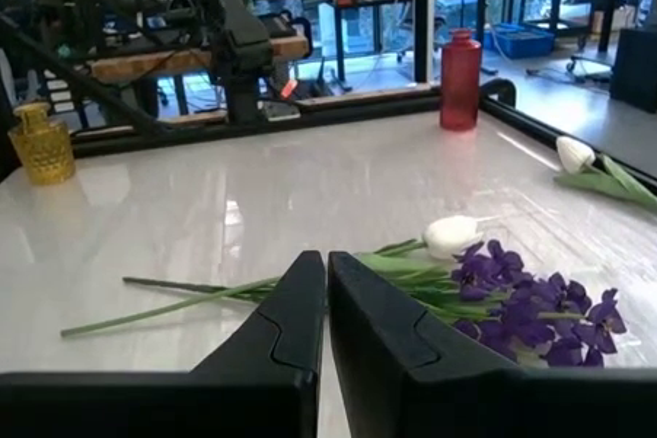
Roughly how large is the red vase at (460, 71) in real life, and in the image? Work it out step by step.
Physical span ≈ 13.2 cm
Edges: (459, 130), (462, 30)
Span in the image = √((462 − 459)² + (130 − 30)²) = 100 px
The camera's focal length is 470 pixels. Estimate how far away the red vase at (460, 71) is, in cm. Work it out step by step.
Distance from the camera = focal length × physical span / span in the image = 470 × 13.2 / 100 = 62.0 cm
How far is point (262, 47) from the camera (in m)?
0.691
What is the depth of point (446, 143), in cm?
63.0
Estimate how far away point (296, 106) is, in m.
0.777
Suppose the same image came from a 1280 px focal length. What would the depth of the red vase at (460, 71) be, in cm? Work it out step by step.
Distance from the camera = focal length × physical span / span in the image = 1280 × 13.2 / 100 = 169.0 cm
